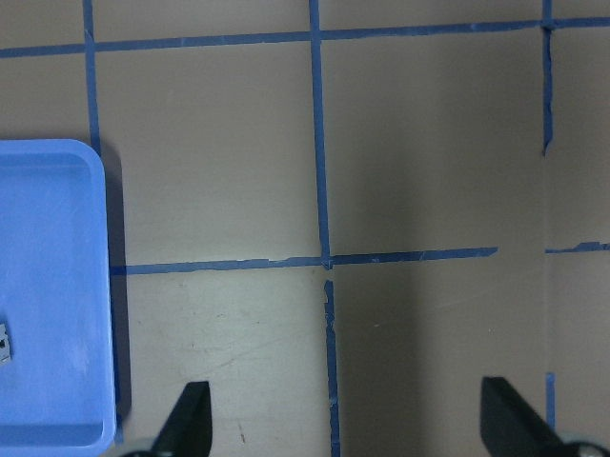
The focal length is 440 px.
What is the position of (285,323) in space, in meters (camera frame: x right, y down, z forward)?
(-0.024, 0.102, 0.485)

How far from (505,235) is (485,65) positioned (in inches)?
7.22

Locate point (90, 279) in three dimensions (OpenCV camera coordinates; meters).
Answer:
(-0.236, 0.054, 0.480)

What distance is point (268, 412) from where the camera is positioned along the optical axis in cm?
49.1

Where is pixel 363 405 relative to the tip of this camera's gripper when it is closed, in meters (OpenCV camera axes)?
(0.050, 0.137, 0.331)

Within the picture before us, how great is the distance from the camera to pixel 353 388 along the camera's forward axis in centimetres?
49.0

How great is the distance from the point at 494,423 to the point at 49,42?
53.6 cm

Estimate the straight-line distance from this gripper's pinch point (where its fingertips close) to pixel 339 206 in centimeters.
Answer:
32.9

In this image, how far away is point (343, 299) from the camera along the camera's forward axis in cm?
48.4

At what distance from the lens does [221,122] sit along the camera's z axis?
0.472 m

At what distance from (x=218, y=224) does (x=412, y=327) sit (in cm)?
24.0

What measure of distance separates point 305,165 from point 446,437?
341mm

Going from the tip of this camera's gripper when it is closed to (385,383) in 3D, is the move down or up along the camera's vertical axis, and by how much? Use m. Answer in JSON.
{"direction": "down", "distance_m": 0.112}

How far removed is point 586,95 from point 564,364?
0.294m

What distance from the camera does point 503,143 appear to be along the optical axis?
1.554ft

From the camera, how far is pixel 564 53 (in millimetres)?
468

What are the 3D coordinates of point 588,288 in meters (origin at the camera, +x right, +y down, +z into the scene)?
(0.308, 0.065, 0.484)

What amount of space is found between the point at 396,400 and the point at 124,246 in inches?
13.55

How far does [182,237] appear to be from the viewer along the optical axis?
0.479 meters

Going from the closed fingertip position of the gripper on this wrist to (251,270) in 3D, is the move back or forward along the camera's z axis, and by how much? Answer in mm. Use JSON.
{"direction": "forward", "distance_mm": 322}

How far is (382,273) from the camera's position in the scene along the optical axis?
482 mm

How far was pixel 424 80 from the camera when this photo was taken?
46.9 cm
